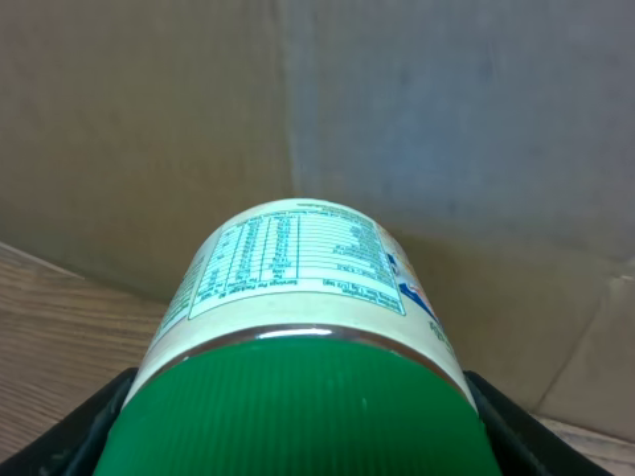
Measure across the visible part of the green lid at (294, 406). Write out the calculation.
Real size ≈ 5.4 cm
Edge pixels: (126, 406), (470, 406)
Size in pixels = 470 - 126 = 344 px
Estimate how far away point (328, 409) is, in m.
0.06
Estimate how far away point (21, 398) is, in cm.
27.3
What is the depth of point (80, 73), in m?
0.22
